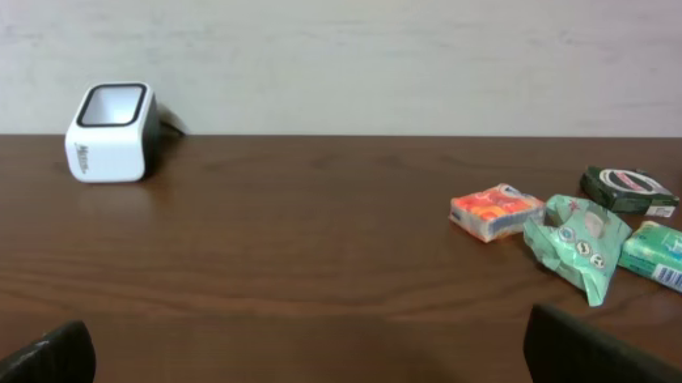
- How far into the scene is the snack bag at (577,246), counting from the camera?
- Approx. 34.0 centimeters.
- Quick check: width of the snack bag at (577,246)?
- Approx. 7.8 centimeters.
